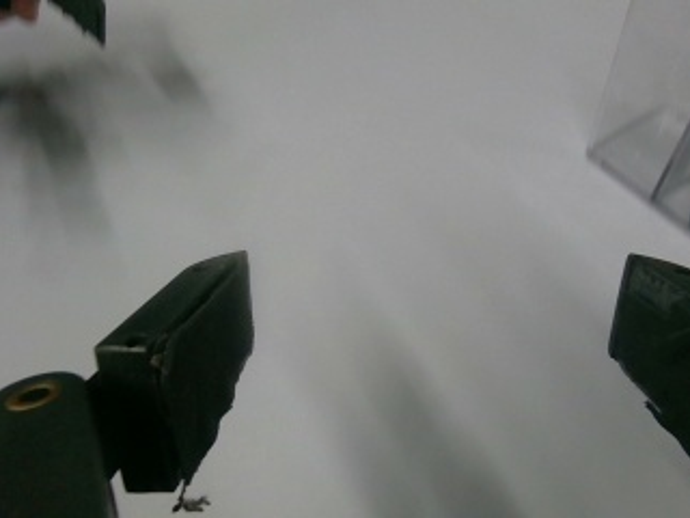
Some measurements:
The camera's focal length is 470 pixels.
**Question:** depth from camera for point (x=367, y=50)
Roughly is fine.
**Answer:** 31 centimeters or so.

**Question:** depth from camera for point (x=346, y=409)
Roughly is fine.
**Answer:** 18 centimeters or so.

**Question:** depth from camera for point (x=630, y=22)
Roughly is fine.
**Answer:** 17 centimeters or so.

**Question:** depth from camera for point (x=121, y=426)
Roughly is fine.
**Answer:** 7 centimeters or so.

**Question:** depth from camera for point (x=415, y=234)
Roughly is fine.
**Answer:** 22 centimeters or so.

